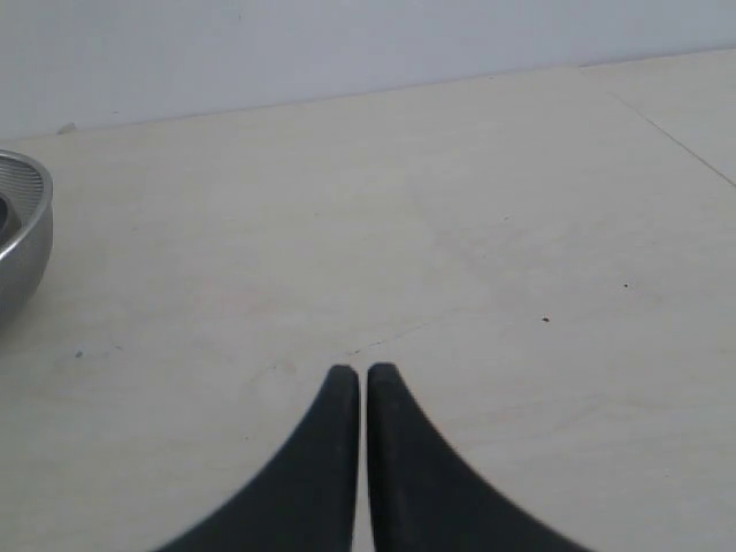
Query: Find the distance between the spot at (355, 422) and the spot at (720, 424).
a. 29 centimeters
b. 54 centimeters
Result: a.
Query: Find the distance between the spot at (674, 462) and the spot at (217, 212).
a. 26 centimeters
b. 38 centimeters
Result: b.
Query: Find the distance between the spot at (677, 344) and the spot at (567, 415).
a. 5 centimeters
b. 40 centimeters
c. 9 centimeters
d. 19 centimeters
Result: c.
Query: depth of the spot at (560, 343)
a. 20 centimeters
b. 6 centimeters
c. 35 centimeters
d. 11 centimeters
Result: c.
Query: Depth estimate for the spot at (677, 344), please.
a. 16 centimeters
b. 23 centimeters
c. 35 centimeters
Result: c.
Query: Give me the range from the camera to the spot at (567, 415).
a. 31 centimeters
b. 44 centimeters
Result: a.
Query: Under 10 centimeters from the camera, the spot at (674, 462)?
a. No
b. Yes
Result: a.
